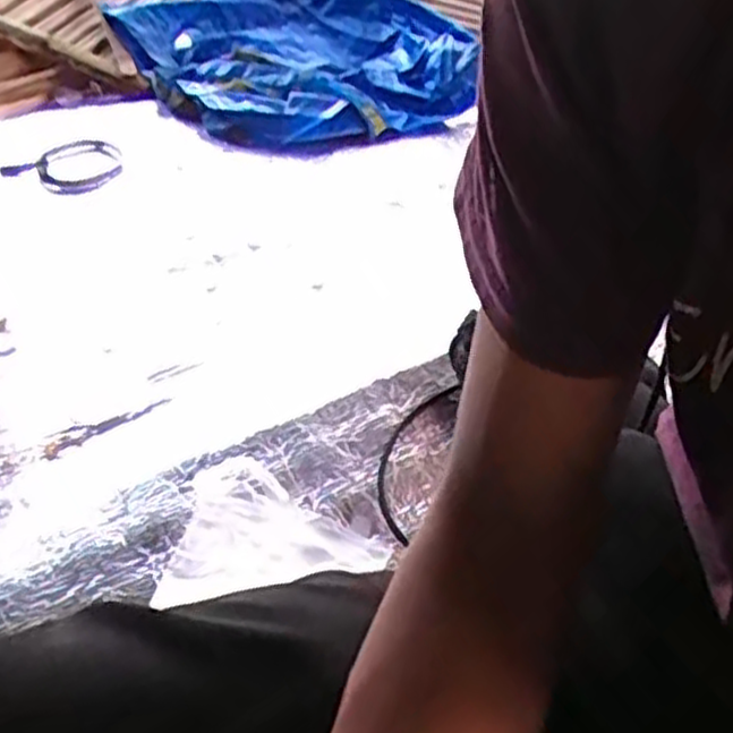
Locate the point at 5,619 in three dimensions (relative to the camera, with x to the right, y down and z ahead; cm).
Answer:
(-22.3, 15.6, 54.3)

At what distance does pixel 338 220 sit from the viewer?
3.374 ft

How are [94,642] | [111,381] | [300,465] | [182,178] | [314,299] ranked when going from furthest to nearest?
1. [182,178]
2. [314,299]
3. [111,381]
4. [300,465]
5. [94,642]

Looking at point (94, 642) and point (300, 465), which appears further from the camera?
point (300, 465)

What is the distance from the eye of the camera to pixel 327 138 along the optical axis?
116.6 cm

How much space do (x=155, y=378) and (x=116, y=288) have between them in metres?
0.151

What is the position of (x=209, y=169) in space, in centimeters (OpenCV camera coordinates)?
(-19.9, -24.9, 110.4)

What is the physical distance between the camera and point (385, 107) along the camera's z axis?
4.072ft

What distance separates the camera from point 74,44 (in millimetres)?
1341

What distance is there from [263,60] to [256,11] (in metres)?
0.134

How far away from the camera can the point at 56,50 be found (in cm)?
133.6

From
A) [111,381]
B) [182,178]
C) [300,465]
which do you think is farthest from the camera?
[182,178]

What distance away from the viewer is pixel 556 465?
347 mm

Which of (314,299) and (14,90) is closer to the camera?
(314,299)

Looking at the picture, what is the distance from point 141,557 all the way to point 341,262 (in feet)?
1.525

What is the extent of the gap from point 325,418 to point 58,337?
0.279m

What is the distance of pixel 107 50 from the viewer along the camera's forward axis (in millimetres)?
1350

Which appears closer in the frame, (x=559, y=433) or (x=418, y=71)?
(x=559, y=433)

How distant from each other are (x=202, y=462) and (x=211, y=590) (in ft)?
0.401

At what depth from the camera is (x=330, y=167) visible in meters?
1.122

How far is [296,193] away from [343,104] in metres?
0.225

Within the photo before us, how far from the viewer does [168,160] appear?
112.4cm

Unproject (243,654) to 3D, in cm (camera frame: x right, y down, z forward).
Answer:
(-5.4, 12.6, 38.3)
